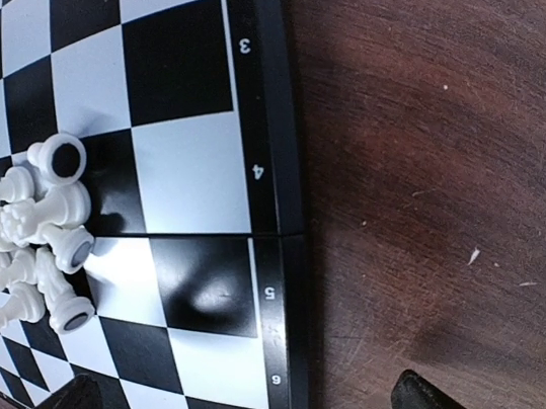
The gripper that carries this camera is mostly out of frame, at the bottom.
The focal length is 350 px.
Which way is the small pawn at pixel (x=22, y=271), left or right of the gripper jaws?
left
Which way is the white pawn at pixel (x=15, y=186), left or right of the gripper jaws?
left
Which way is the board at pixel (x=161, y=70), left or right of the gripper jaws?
left
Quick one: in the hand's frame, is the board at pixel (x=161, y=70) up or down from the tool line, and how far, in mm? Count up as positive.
88
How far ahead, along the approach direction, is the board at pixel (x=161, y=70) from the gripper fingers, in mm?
32
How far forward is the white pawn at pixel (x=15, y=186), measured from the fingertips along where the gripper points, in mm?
40
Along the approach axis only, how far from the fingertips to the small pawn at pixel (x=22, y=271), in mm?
36
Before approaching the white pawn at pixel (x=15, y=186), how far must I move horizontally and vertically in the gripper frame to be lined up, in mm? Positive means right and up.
[-84, 53]
